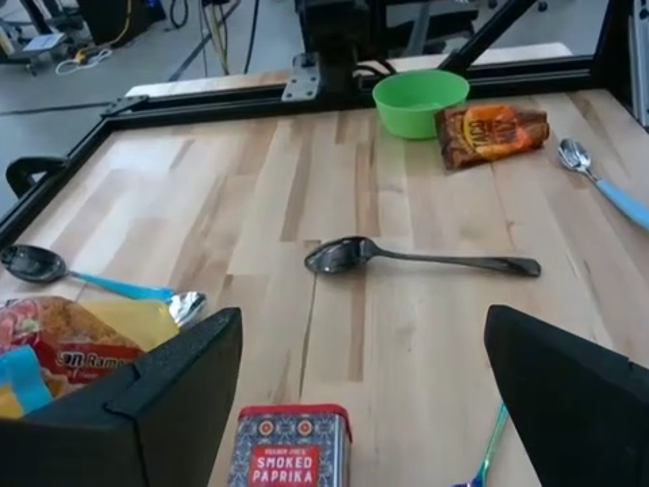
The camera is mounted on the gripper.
**Question:** Need the closer of the tin at (x=292, y=449) and the spot at (x=630, y=199) to the camera.
1) the tin at (x=292, y=449)
2) the spot at (x=630, y=199)
**Answer:** 1

**Question:** The spot at (x=576, y=388) and the spot at (x=52, y=138): how much farther off is the second one?
1) 283 centimetres
2) 476 centimetres
**Answer:** 1

**Question:** Tell me the distance between the camera and the spot at (x=502, y=236).
1) 40 centimetres
2) 194 centimetres
3) 88 centimetres
**Answer:** 1

**Question:** what is distance of the spot at (x=502, y=77) to the camera
1) 96 centimetres
2) 150 centimetres
3) 61 centimetres
4) 236 centimetres
**Answer:** 3

**Question:** Which has the larger depth value, the spot at (x=473, y=451) or the spot at (x=337, y=300)?
1) the spot at (x=473, y=451)
2) the spot at (x=337, y=300)
**Answer:** 2

